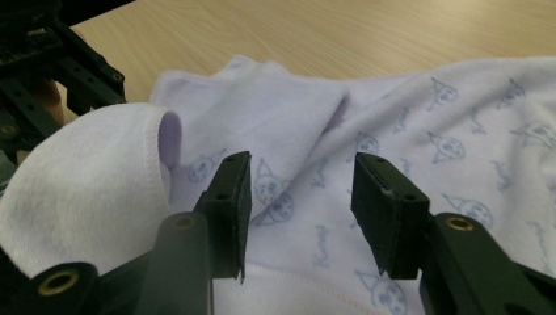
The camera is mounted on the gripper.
> What is the true 3D distance from the spot at pixel (349, 93) to the spot at pixel (501, 242)?
0.148 metres.
> In this picture, how far from the camera is the spot at pixel (79, 72)?
0.191 metres.
> Estimate depth: the spot at pixel (66, 231).
0.099 metres.
> For this photo, is the spot at pixel (349, 93) or the spot at pixel (501, 242) closer to the camera?
The spot at pixel (501, 242).
